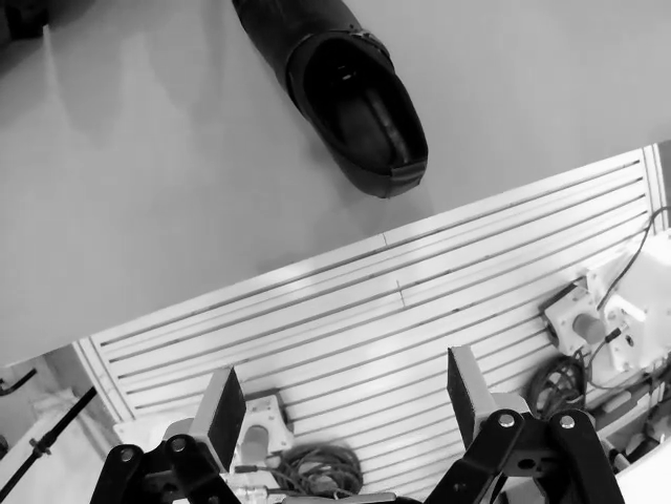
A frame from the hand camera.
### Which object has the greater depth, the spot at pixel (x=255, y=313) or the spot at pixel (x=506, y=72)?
spot at pixel (x=255, y=313)

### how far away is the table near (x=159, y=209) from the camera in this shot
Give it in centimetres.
33.6

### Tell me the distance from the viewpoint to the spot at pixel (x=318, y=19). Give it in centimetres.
23.9

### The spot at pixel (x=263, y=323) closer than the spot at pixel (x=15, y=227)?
Nope.

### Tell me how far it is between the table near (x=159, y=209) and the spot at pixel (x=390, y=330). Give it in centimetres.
34.6

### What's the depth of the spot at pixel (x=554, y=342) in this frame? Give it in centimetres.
53.1

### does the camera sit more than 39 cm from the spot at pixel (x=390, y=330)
Yep.

